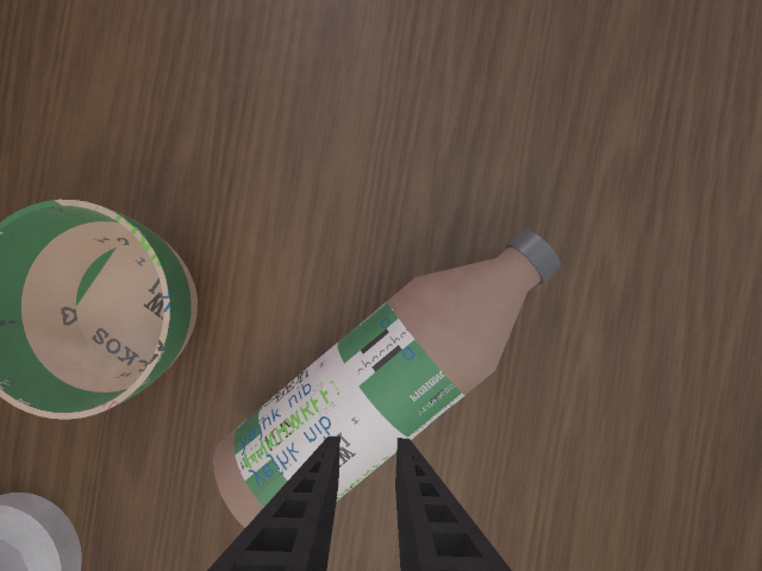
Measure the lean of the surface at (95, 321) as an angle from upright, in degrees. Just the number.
90
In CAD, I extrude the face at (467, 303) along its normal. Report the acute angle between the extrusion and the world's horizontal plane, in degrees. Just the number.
60
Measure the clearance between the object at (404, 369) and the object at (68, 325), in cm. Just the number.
5.2
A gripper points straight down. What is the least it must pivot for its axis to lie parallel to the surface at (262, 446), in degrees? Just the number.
58
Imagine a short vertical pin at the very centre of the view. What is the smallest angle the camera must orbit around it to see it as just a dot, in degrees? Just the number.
3
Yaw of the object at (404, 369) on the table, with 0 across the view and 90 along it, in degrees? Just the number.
40
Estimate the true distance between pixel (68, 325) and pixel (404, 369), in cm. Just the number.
23.5
